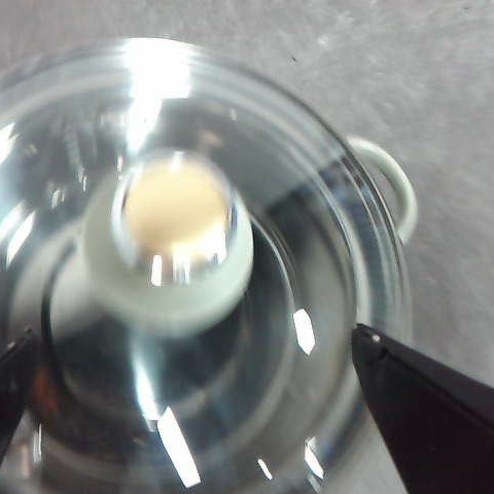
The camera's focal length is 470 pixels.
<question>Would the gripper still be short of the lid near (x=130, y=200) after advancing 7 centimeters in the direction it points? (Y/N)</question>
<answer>N</answer>
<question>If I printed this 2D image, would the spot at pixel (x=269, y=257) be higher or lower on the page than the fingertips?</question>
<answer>higher</answer>
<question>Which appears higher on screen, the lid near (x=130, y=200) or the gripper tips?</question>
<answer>the lid near (x=130, y=200)</answer>
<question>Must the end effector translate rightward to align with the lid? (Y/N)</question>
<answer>N</answer>
